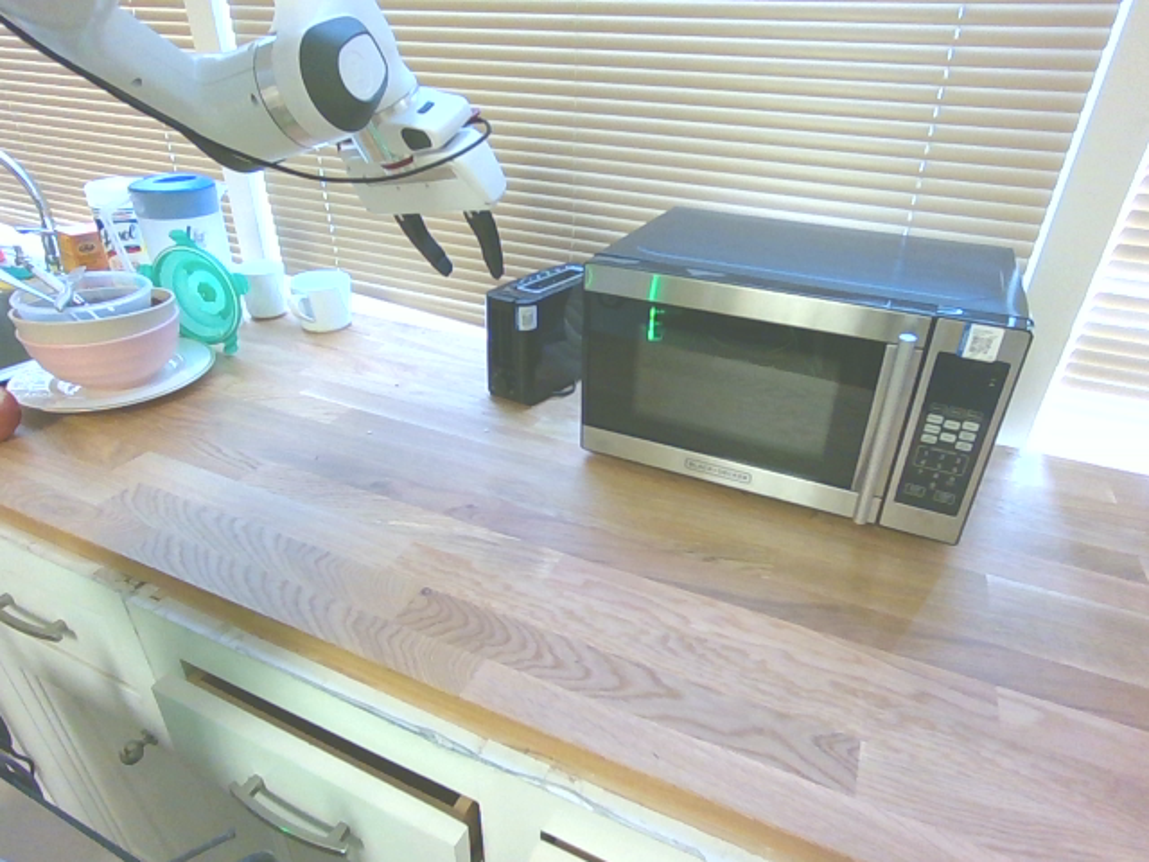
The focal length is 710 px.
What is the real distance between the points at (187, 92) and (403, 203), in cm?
24.4
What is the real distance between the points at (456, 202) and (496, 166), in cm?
6.1
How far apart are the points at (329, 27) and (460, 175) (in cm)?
17.8
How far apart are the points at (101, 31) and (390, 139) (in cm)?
26.4
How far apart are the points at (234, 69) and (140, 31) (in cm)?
6.8
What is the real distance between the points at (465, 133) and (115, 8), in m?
0.314
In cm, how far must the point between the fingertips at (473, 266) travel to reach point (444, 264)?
4.0
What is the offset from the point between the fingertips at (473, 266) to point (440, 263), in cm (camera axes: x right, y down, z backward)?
-4.1, -0.6, -0.8
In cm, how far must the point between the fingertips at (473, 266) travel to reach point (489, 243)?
7.1
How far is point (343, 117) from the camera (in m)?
0.598
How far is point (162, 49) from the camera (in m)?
0.567
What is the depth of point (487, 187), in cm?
71.5
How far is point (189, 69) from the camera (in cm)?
59.5
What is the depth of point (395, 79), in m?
0.675
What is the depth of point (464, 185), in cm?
72.8
